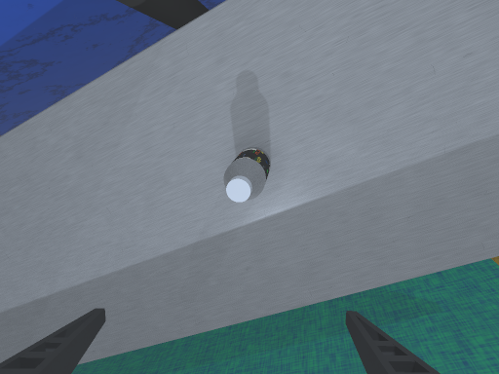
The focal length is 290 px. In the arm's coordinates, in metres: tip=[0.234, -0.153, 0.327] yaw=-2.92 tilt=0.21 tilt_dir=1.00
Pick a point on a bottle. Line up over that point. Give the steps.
Bottle: at (247, 174)
Spot straight below the gripper: (277, 152)
Error right in the image ≈ -0.030 m
Error up in the image ≈ -0.006 m
Image right, in the arm's axes = (cos(yaw), sin(yaw)) = (cos(-2.92), sin(-2.92)) = (-0.976, -0.220)
Image up, in the arm's axes = (-sin(yaw), cos(yaw)) = (0.220, -0.976)
Move = error right × image right + error up × image up = -0.030 × (-0.976, -0.220) + (-0.006) × (0.220, -0.976) = (0.028, 0.012) m
New position = tip + move = (0.234, -0.153) + (0.028, 0.012) = (0.262, -0.141) m
Distance to move = √(0.028² + 0.012²) = 0.030 m
Lined up already (within 0.02 m)? 0.030 ≥ 0.02, so no
